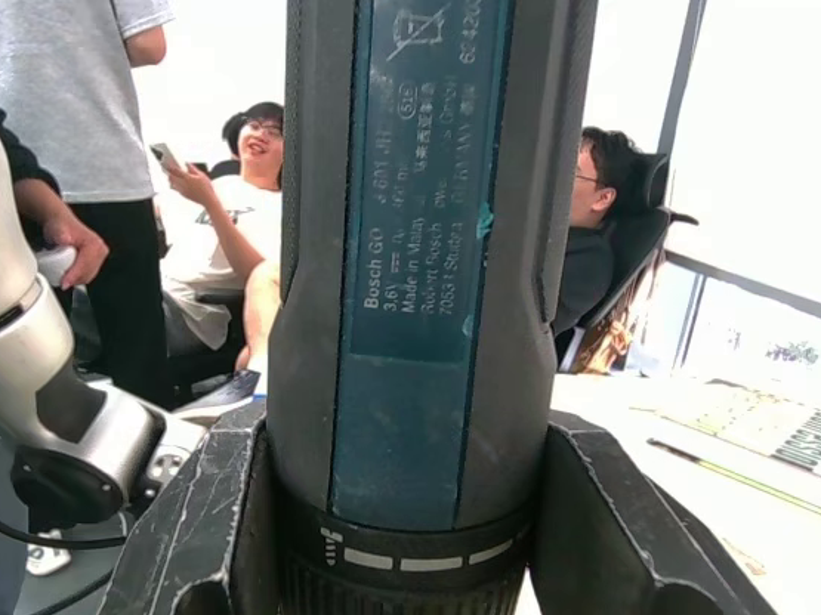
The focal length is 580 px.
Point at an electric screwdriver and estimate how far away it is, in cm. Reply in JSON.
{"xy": [434, 114], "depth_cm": 6.0}
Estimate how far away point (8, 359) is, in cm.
27.6
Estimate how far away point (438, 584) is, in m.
0.074
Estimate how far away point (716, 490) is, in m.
0.499
